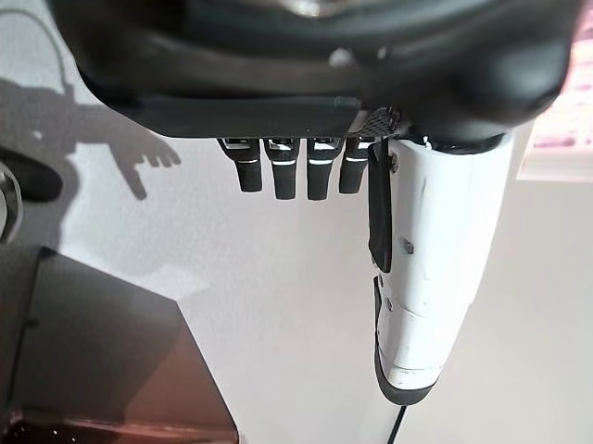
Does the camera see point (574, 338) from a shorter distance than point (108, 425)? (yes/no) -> no
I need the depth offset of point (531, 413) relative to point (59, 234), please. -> The extra depth of point (531, 413) over point (59, 234) is 0.77 m.
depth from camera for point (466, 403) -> Point (466, 403) appears at a camera distance of 1.40 m.
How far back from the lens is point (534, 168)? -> Along the camera's viewing axis, point (534, 168) is 2.03 m out.
